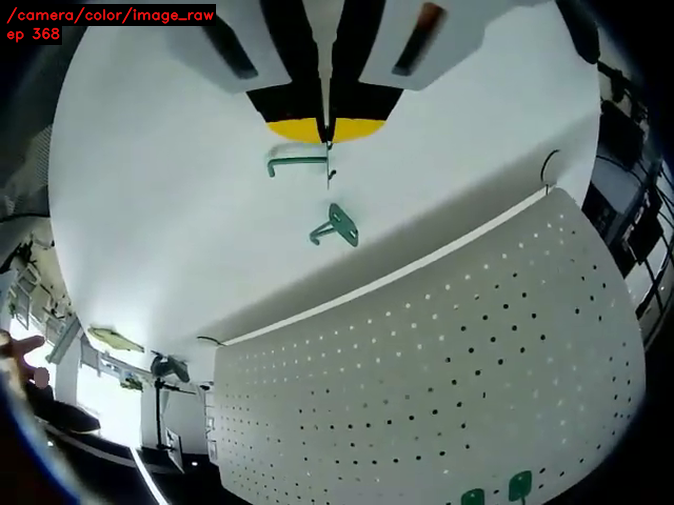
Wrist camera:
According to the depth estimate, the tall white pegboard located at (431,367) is 190 mm from the camera.
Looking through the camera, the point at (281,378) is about 294 mm away.
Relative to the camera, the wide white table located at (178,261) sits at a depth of 212 mm.
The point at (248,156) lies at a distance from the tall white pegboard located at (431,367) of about 254 mm.
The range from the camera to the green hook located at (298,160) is 141 mm.
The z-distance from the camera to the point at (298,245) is 217 mm.
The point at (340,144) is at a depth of 142 mm.
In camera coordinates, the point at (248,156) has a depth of 139 mm.
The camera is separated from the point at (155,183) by 136 mm.
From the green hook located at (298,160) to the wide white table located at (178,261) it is 185 mm.
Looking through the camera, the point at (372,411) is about 197 mm away.
